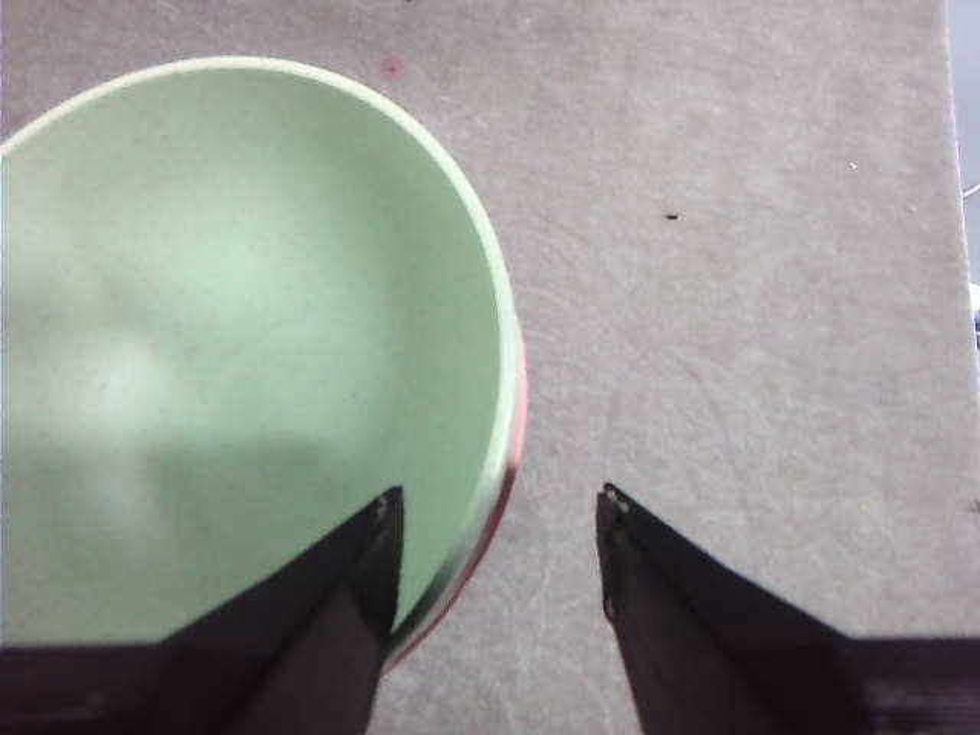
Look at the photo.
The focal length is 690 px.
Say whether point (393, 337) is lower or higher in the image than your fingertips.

In the image, point (393, 337) appears higher than the fingertips.

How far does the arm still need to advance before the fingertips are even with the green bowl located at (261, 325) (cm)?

8.6 cm or so.

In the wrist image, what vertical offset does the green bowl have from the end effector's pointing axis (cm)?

Jog 1.1 cm up.

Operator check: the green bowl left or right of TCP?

Left, no doubt.

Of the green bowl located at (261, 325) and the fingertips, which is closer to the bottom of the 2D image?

The fingertips are closer to the bottom edge than the green bowl located at (261, 325).

